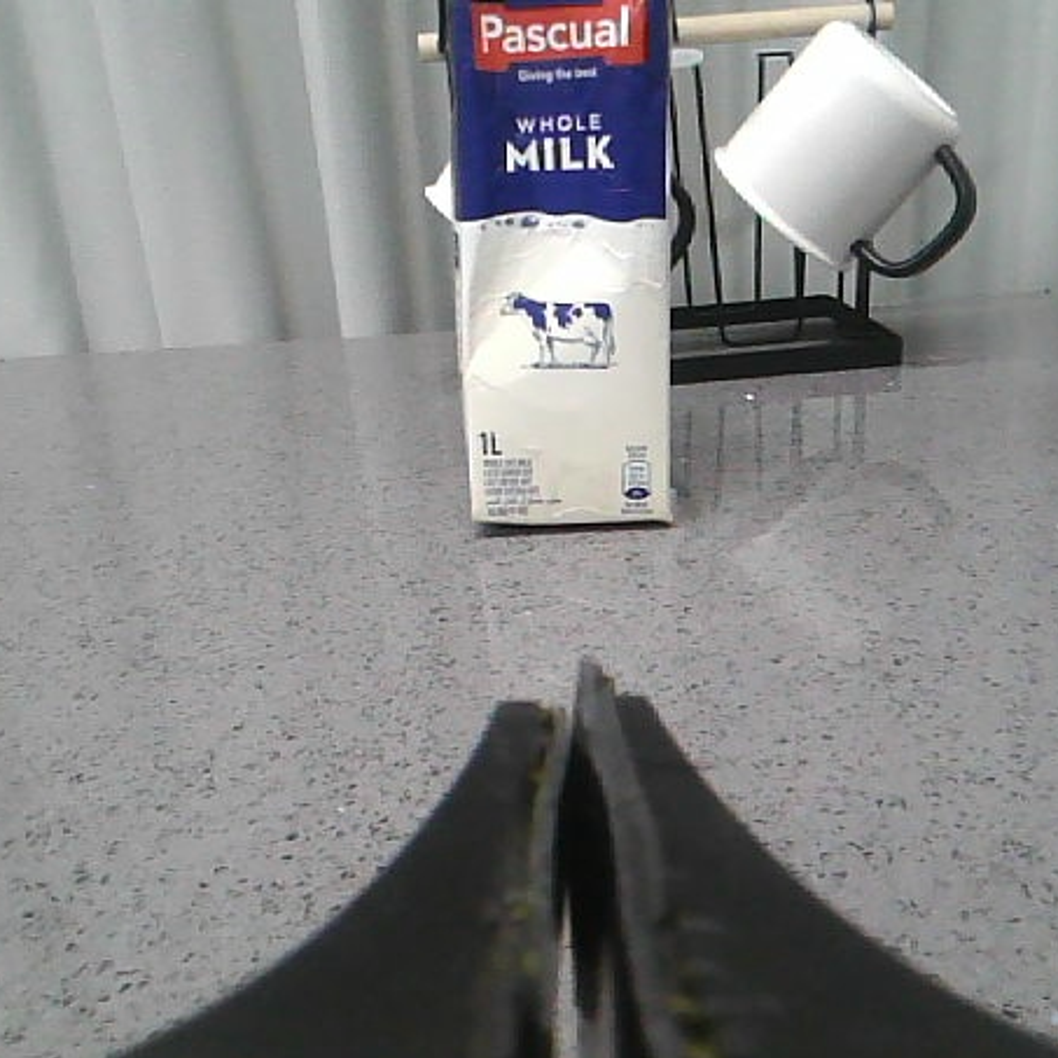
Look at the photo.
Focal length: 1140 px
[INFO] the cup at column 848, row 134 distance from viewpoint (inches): 21
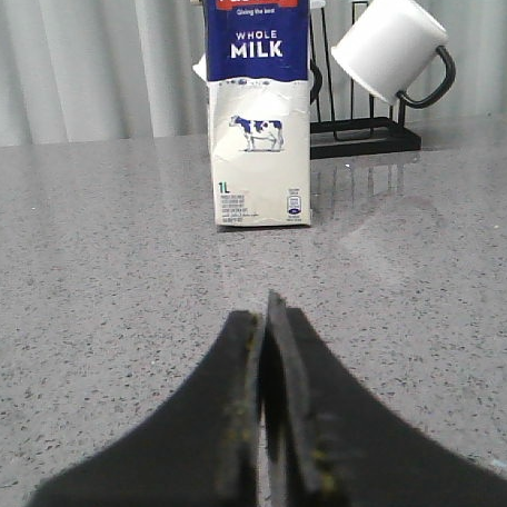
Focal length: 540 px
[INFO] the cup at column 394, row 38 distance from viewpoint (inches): 21
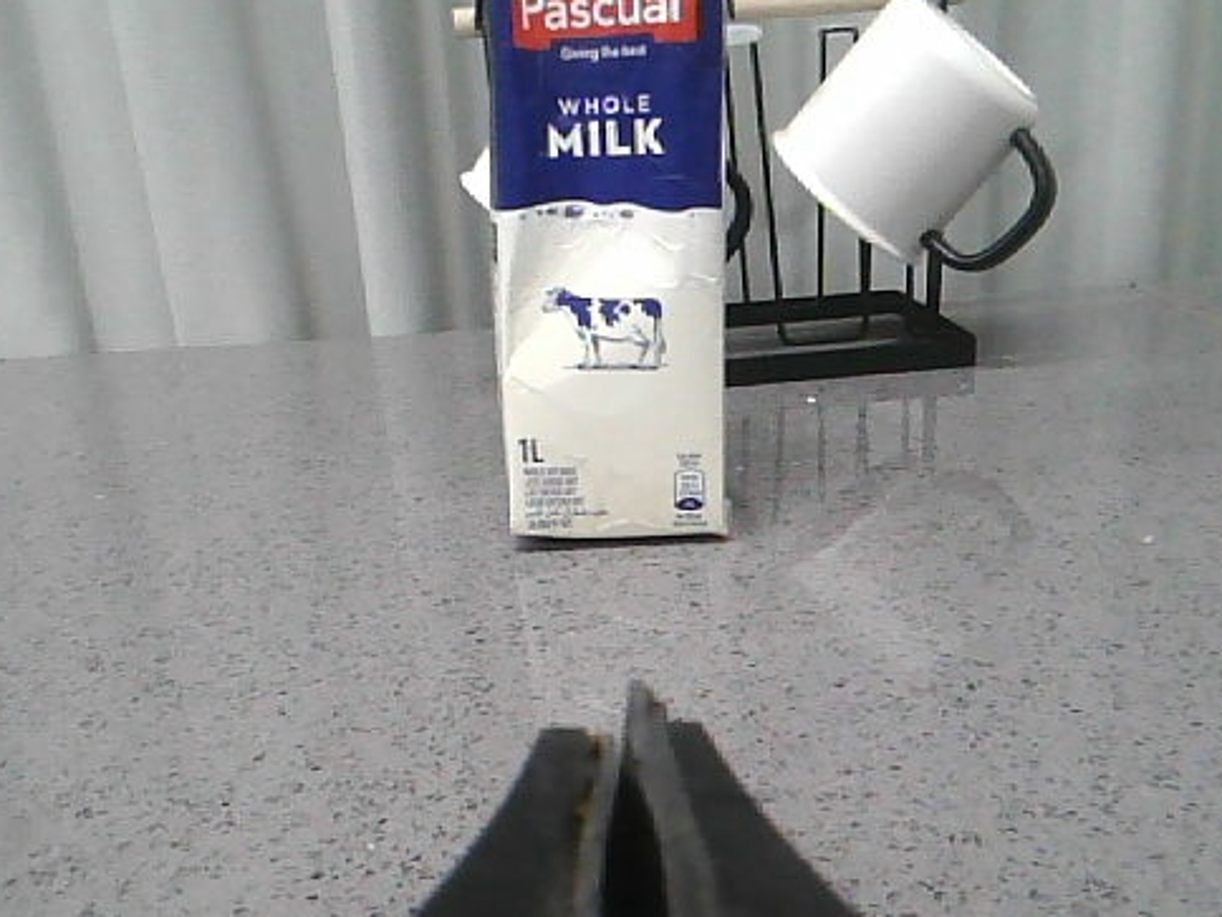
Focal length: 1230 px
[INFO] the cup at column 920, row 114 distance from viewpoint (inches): 21
